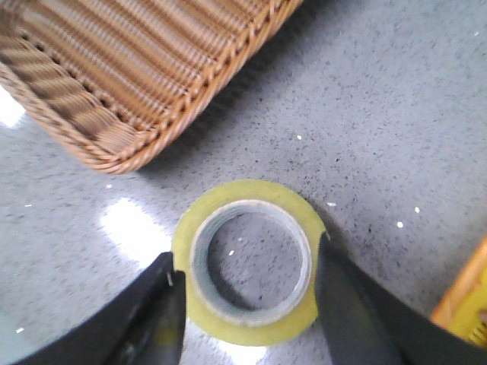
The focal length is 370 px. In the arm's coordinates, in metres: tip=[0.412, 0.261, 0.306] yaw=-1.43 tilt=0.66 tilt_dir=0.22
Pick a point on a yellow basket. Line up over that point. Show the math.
Yellow basket: pixel (462, 304)
Spot straight below the gripper: (264, 283)
Offset right in the image ~ 0.117 m
Offset up in the image ~ -0.015 m
Image right, in the arm's axes = (cos(yaw), sin(yaw)) = (cos(-1.43), sin(-1.43)) = (0.140, -0.990)
Image up, in the arm's axes = (-sin(yaw), cos(yaw)) = (0.990, 0.140)
Move = offset right * image right + offset up * image up = 0.117 * (0.140, -0.990) + (-0.015) * (0.990, 0.140) = (0.002, -0.118) m
New position = tip + move = (0.412, 0.261) + (0.002, -0.118) = (0.414, 0.143) m
Length of the move = sqrt(0.002**2 + (-0.118)**2) = 0.118 m
Lined up to begin with (within 0.02 m)? 0.118 >= 0.02, so no
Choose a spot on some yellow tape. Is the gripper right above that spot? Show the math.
Yellow tape: pixel (275, 332)
Spot straight below the gripper: (264, 283)
Offset right in the image ~ 0.006 m
Offset up in the image ~ -0.030 m
Image right, in the arm's axes = (cos(yaw), sin(yaw)) = (cos(-1.43), sin(-1.43)) = (0.140, -0.990)
Image up, in the arm's axes = (-sin(yaw), cos(yaw)) = (0.990, 0.140)
Move = offset right * image right + offset up * image up = 0.006 * (0.140, -0.990) + (-0.030) * (0.990, 0.140) = (-0.029, -0.010) m
New position = tip + move = (0.412, 0.261) + (-0.029, -0.010) = (0.383, 0.251) m
Length of the move = sqrt((-0.029)**2 + (-0.010)**2) = 0.031 m
Lined up (within 0.02 m)? 0.031 >= 0.02, so no
